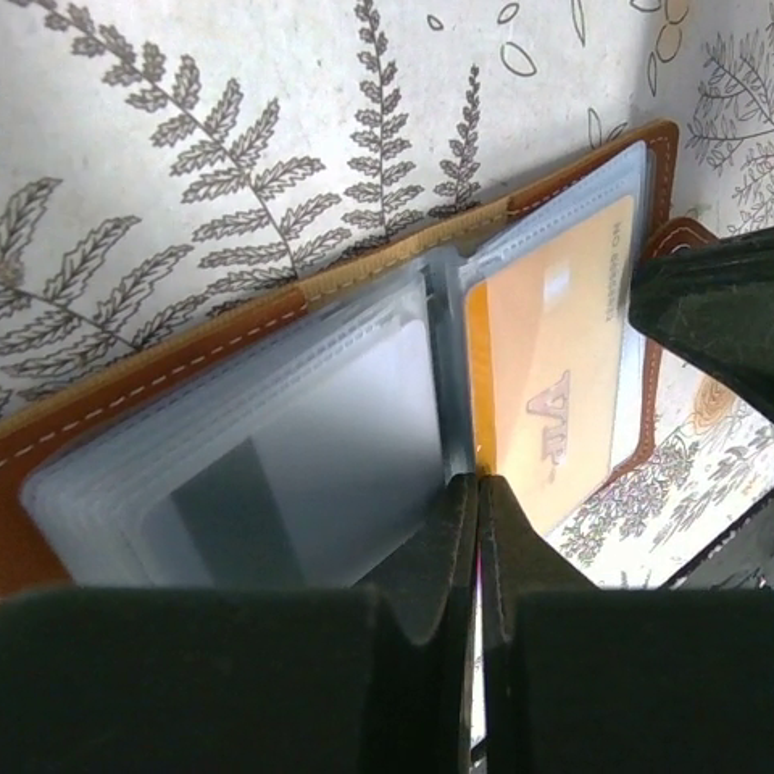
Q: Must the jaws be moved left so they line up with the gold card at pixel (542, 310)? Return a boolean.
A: False
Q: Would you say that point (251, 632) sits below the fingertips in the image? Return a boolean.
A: True
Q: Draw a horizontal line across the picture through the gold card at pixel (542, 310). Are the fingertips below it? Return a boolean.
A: True
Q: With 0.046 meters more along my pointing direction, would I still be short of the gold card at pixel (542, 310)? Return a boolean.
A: False
